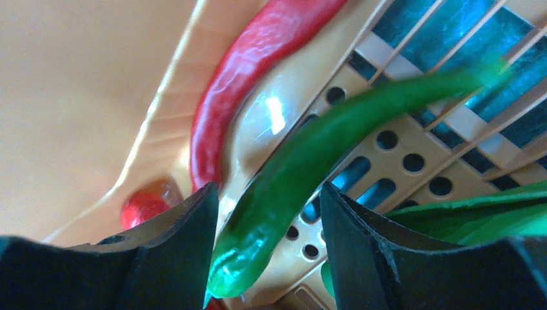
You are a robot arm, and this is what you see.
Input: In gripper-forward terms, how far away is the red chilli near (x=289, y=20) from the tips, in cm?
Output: 3.0
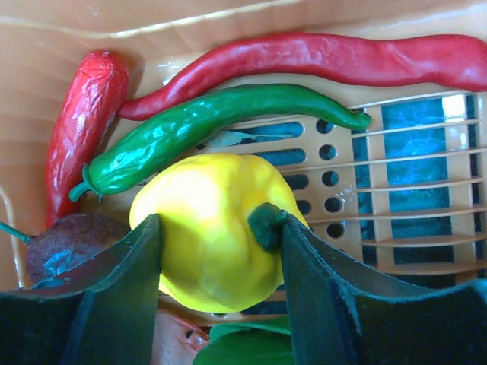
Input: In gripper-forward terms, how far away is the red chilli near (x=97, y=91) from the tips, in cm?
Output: 6.7
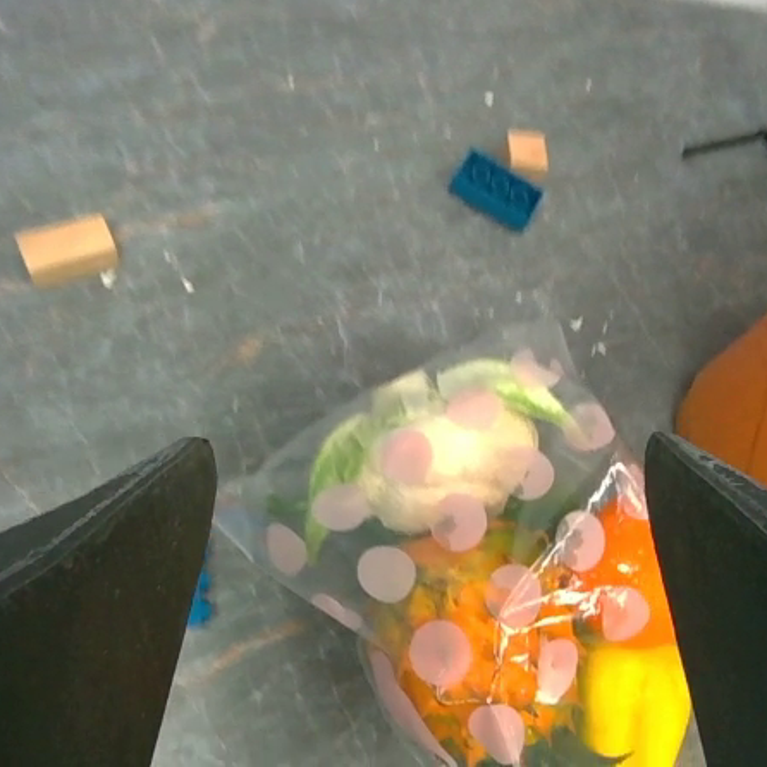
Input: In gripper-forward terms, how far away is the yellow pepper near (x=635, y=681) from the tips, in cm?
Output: 3.1
